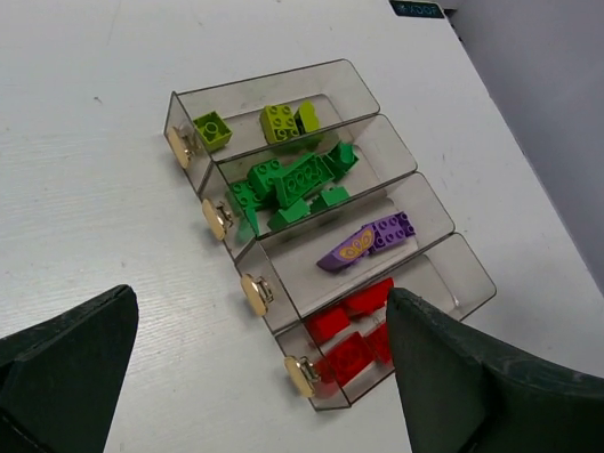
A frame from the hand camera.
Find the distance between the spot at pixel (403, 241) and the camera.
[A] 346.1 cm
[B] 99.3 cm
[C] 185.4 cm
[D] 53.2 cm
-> [D]
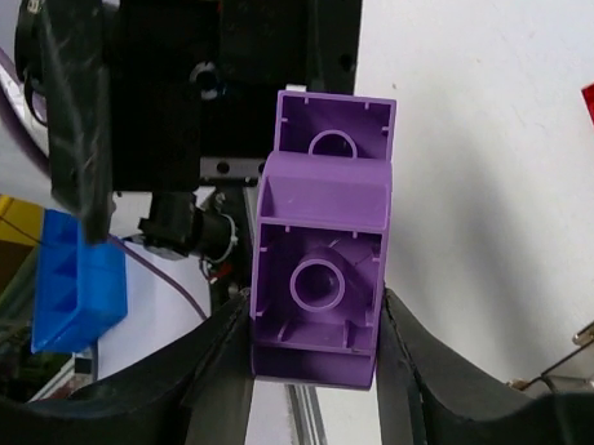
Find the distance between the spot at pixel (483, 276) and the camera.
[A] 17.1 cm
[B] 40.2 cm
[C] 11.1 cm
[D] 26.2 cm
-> [B]
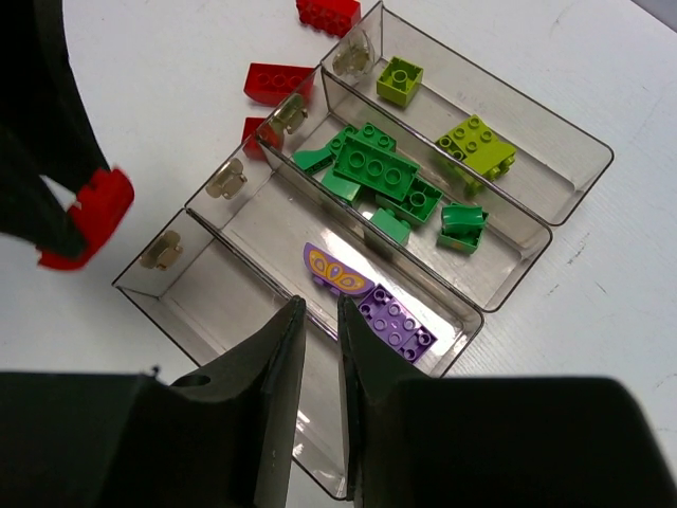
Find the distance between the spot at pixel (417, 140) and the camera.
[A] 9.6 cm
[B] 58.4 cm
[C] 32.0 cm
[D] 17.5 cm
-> [C]
